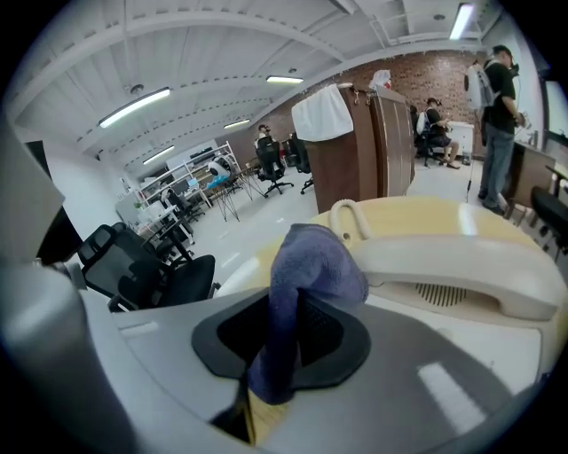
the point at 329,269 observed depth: 3.7 inches
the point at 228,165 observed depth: 87.4 inches
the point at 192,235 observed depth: 99.4 inches
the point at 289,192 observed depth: 101.9 inches
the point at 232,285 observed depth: 8.2 inches
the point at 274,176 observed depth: 100.3 inches
